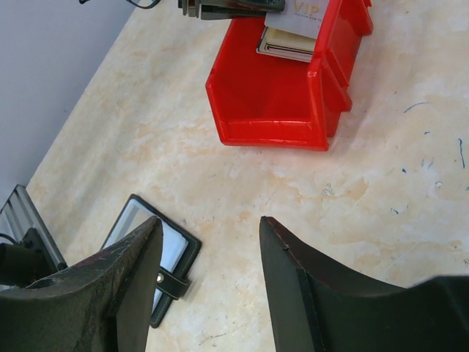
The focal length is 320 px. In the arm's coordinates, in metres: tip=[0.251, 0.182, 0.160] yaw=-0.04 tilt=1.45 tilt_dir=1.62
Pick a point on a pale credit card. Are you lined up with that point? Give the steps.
Pale credit card: at (299, 20)
Where the gripper would land if lowered straight down: (322, 283)
Error right in the picture: about 0.041 m, after correcting for the viewing angle (in raw pixels, the point is left of the landing spot)
Error up in the picture: about 0.237 m
Picture right, in the arm's axes = (cos(yaw), sin(yaw)) = (cos(-0.04), sin(-0.04)) = (0.999, -0.040)
Picture up, in the arm's axes = (-sin(yaw), cos(yaw)) = (0.040, 0.999)
Move = error right * picture right + error up * picture up = 0.041 * (0.999, -0.040) + 0.237 * (0.040, 0.999) = (0.050, 0.235) m
Target = tip + move = (0.251, 0.182) + (0.050, 0.235) = (0.301, 0.417) m
Length of the move = sqrt(0.050^2 + 0.235^2) = 0.240 m
Lined up (within 0.02 m)? 0.240 >= 0.02, so no
